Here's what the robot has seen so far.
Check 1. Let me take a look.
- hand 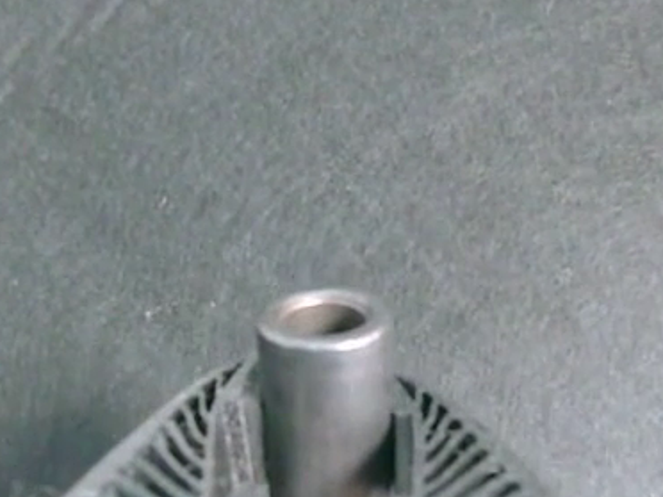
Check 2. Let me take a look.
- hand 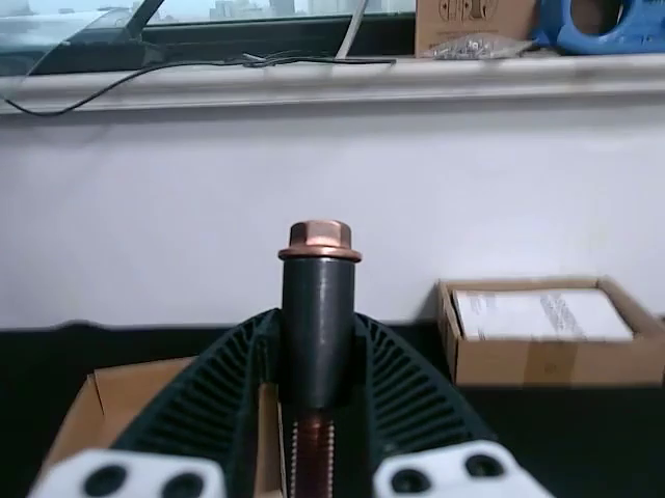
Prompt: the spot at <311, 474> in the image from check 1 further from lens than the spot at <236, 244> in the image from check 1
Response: No

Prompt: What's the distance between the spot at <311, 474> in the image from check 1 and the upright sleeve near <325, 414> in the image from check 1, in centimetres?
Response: 1.1 cm

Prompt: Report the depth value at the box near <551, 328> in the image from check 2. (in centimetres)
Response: 45.4 cm

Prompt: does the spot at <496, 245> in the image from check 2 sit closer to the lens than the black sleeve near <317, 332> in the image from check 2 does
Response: No

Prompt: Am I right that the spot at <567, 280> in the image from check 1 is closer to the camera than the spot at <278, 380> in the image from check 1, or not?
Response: No

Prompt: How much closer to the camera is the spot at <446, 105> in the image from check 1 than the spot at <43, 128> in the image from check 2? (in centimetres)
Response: 20.8 cm

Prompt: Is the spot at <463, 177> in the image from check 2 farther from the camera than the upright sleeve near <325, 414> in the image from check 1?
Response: Yes

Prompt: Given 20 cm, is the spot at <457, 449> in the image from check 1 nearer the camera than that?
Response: Yes

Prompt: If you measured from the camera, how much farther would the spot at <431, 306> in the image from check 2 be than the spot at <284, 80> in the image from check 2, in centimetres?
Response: 11.8 cm

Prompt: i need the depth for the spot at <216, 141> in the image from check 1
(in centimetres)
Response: 22.4 cm

